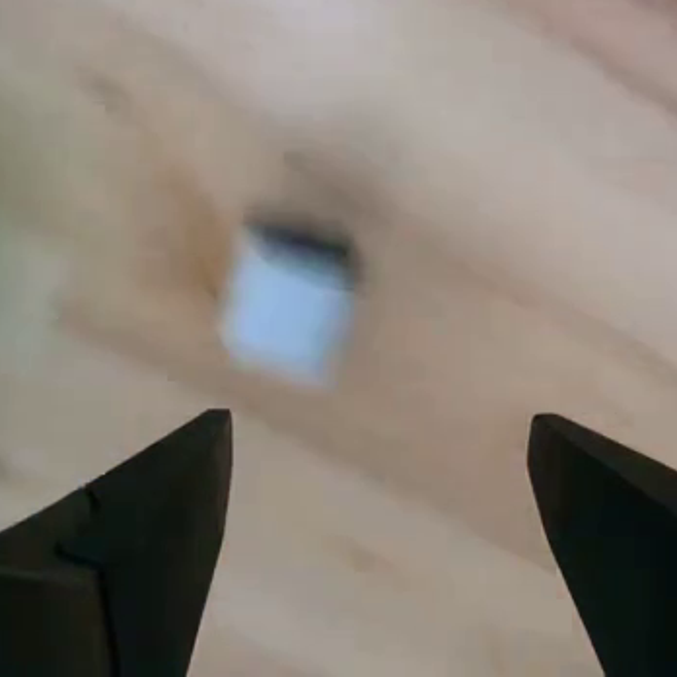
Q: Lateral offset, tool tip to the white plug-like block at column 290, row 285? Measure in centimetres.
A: Close to 1.9 centimetres to the left.
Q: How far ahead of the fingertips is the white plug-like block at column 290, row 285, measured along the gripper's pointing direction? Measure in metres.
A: The white plug-like block at column 290, row 285: 0.054 metres.
